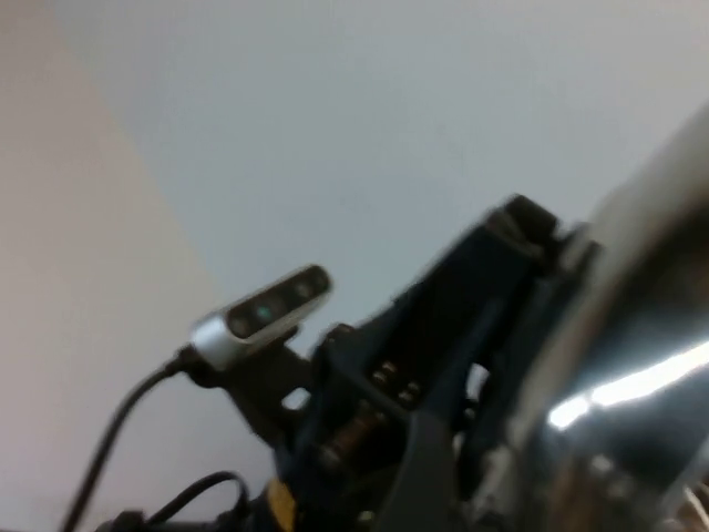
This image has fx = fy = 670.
Question: Guess how far point (346, 122) is from the lens. (Unit: m)
Answer: 0.692 metres

Question: Which would the camera see as farther away: point (131, 470) or point (310, 77)?
Answer: point (131, 470)

Question: For this image, determine the depth of point (206, 18). (Unit: m)
Answer: 0.684 metres

Question: the depth at point (226, 81) (m)?
Answer: 0.713 metres

